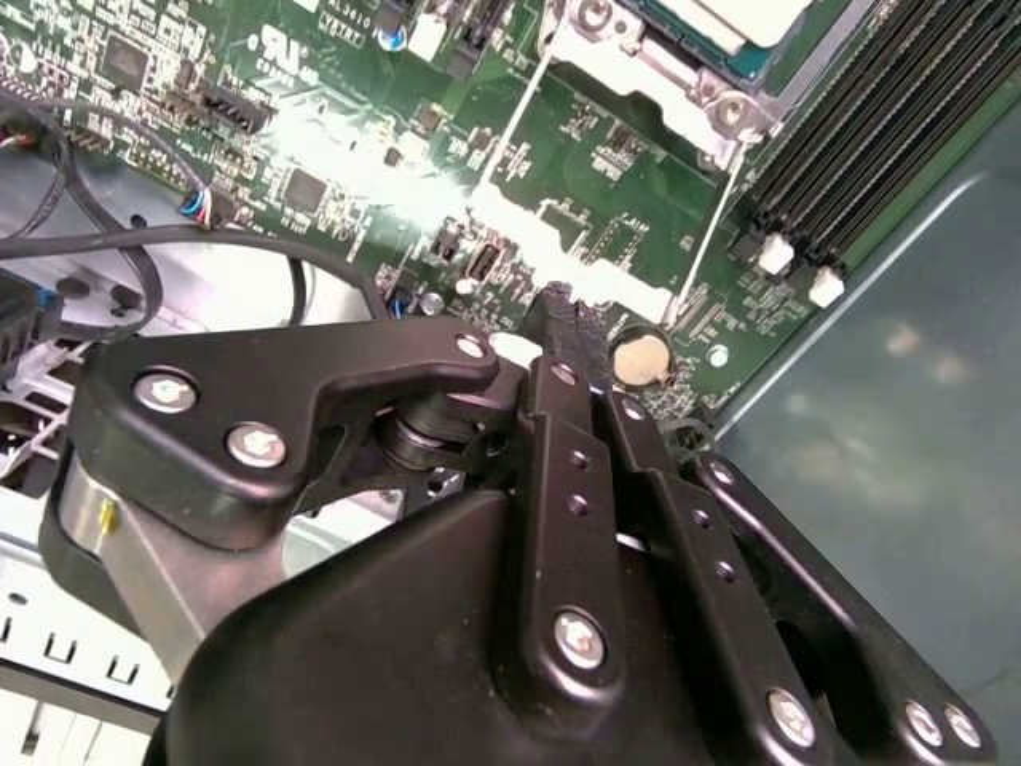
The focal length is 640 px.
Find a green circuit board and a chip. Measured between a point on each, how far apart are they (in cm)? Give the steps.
Green circuit board: pixel (377, 142), depth ≈ 18.8 cm
Chip: pixel (125, 63), depth ≈ 17.8 cm
Difference across the image ≈ 7.3 cm
Depth difference = 18.8 - 17.8 = 1.0 cm
Total distance = √(difference across the image² + depth difference²) = √(7.3² + 1.0²) = 7.4 cm
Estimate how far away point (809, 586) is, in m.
0.100
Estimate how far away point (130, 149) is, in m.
0.191
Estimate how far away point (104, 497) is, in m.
0.069
